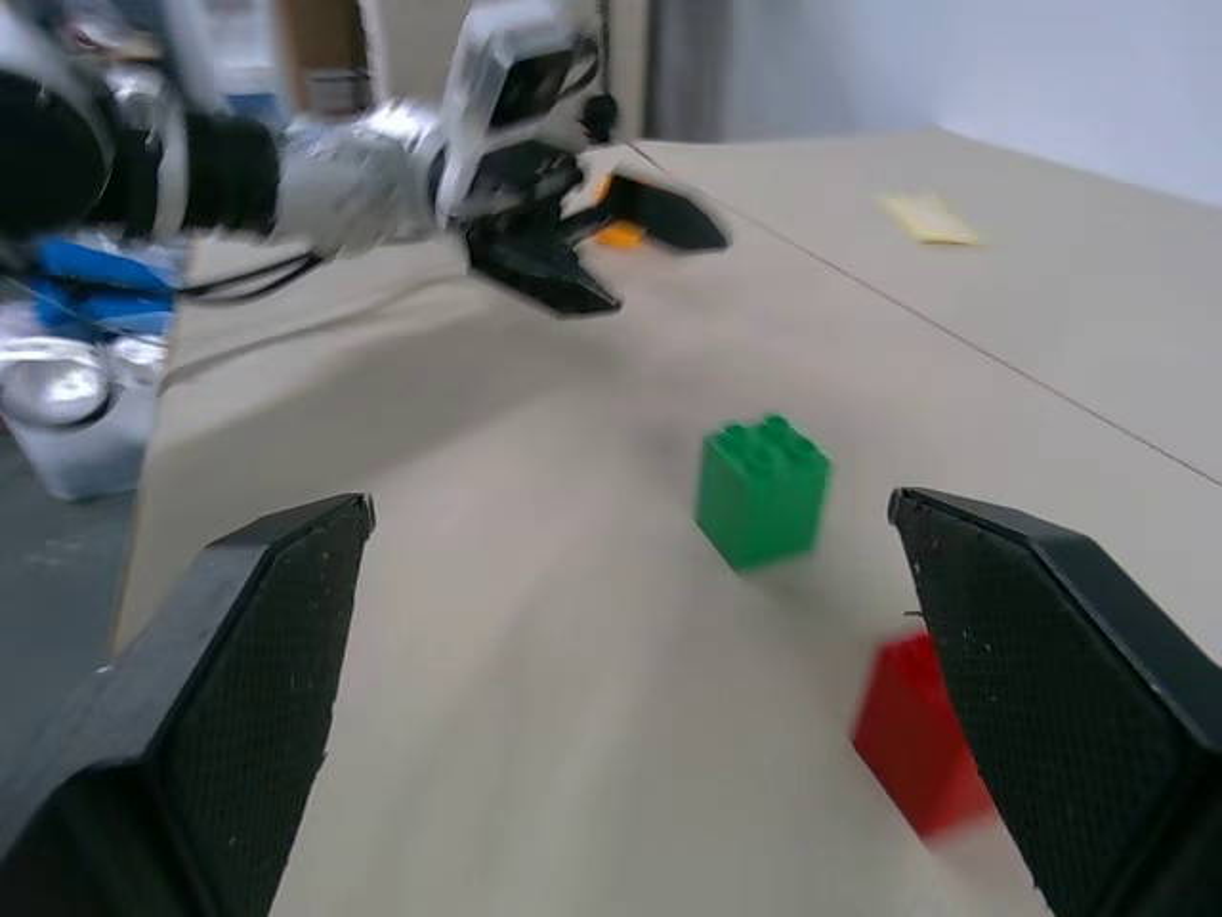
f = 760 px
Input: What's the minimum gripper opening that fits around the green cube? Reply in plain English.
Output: I'd say 4.1 centimetres.
